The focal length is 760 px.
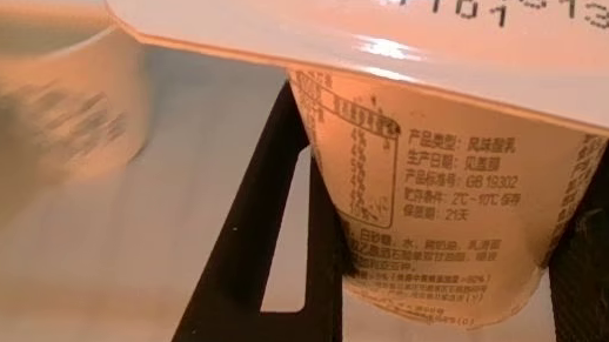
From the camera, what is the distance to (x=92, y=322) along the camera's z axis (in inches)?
12.27

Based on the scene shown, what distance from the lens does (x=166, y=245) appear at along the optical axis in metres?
0.329

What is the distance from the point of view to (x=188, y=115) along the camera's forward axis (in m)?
0.364

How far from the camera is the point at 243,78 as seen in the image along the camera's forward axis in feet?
1.237

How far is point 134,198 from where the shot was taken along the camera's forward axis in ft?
1.123

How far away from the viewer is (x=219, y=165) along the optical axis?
350 mm

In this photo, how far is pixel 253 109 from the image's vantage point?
1.199 ft

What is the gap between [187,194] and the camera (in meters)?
0.342

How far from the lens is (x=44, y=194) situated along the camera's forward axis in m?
0.344
